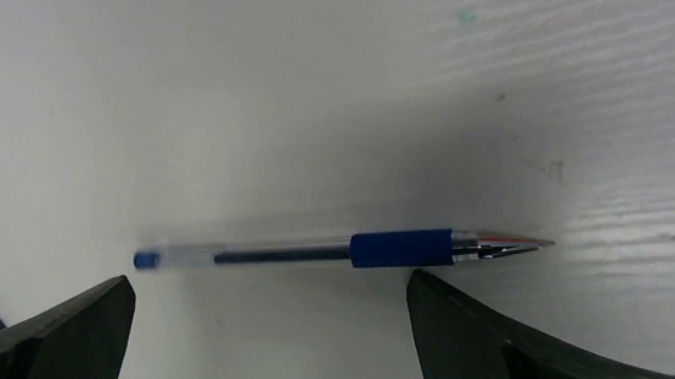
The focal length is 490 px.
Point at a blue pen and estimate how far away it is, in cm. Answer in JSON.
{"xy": [414, 247], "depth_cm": 14.7}
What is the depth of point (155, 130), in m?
0.166
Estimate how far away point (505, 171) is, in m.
0.132
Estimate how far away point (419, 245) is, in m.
0.147
